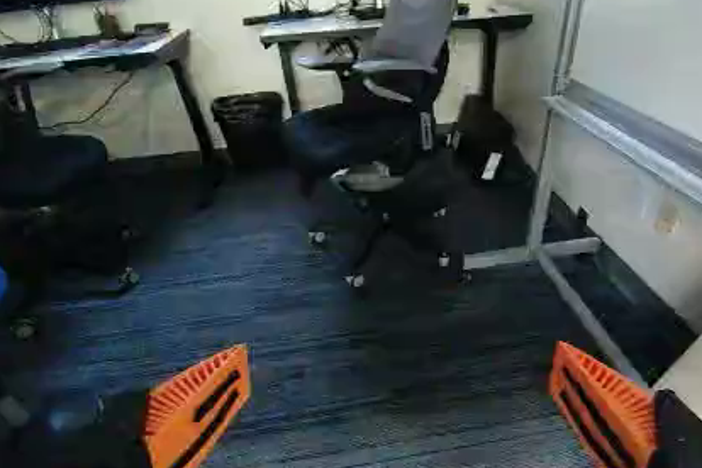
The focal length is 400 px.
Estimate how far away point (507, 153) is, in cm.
216.5
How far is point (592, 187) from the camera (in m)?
1.576
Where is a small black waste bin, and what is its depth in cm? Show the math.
Pixel: (250, 117)
Edge pixels: (246, 94), (251, 169)
Size in pixels = √((251 − 246)² + (169 − 94)²) = 75 px
True size ≈ 40.8 cm
Distance = focal length × true size ÷ size in pixels = 400 × 40.8 ÷ 75 = 217.6 cm
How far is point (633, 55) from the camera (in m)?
0.867
